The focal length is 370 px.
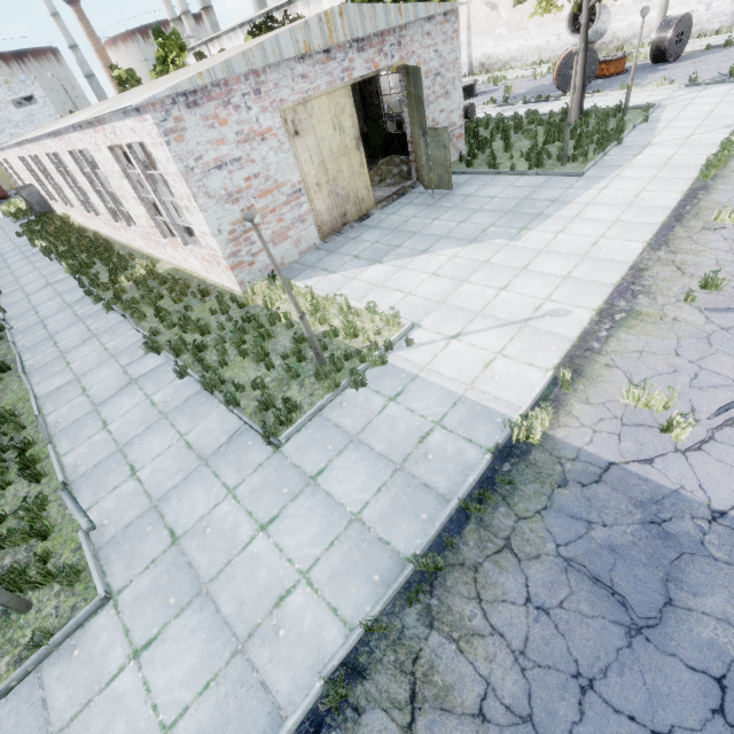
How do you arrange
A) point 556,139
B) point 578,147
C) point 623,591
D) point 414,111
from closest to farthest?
point 623,591 → point 414,111 → point 578,147 → point 556,139

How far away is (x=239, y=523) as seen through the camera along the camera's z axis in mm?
5617

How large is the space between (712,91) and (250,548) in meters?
24.1

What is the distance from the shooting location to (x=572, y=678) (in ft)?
11.7

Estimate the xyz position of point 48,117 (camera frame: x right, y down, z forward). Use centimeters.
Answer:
(-4574, -3585, 5275)

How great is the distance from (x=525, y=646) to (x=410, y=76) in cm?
1527

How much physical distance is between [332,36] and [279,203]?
480 centimetres

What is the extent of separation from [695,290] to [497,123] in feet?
49.2

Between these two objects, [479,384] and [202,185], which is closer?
[479,384]

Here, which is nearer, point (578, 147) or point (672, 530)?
point (672, 530)

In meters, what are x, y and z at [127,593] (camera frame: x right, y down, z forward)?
(-3.39, 3.21, 5.20)

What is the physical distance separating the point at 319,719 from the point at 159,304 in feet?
37.4

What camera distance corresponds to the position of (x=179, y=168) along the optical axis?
915cm

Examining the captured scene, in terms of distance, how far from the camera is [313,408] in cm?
686

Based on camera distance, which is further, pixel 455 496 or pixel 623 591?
pixel 455 496

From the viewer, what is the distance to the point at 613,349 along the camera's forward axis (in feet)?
21.2

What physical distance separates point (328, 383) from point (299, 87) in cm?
922

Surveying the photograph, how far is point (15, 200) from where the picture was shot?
135ft

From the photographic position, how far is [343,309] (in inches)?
364

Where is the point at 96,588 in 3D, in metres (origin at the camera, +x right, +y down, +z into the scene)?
(-3.83, 3.15, 5.21)

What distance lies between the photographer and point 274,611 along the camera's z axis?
181 inches

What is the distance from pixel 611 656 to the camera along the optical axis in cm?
362

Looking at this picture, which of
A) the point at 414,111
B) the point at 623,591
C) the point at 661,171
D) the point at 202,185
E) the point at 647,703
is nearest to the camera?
the point at 647,703
